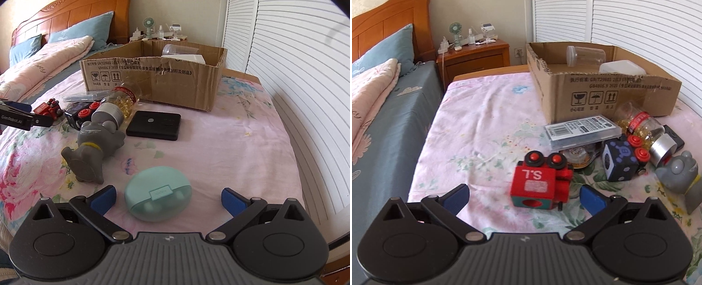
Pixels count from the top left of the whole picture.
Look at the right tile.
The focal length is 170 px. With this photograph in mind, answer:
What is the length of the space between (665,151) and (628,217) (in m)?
0.117

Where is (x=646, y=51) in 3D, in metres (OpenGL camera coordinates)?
(0.434, 0.330, -0.446)

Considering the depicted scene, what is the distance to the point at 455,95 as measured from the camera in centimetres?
32.1

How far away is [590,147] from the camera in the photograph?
0.187 m

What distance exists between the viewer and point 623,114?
0.666 feet

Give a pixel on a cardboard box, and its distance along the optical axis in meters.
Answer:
[603,91], 0.196 meters

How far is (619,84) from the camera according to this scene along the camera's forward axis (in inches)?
7.49

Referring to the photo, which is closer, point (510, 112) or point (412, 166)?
point (510, 112)

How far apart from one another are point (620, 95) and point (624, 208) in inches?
6.91

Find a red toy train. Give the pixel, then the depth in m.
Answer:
(540, 182), 0.133 m

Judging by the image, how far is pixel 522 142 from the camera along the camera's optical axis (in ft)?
0.691

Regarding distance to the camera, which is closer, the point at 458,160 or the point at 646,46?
the point at 458,160

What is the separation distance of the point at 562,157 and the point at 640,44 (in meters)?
0.622

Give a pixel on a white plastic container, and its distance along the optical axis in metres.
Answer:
(621, 67), 0.260 metres

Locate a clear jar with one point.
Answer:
[585, 56]

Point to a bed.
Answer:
[377,119]

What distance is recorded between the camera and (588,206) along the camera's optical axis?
4.62 inches

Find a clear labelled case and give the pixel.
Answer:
[582, 131]

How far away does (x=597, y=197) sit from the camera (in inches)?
4.14

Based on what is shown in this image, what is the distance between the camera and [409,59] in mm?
786

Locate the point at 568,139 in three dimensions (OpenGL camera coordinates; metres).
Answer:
(0.043, 0.003, -0.177)

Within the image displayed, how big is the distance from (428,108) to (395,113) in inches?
7.18

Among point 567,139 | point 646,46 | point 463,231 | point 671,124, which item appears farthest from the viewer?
point 646,46
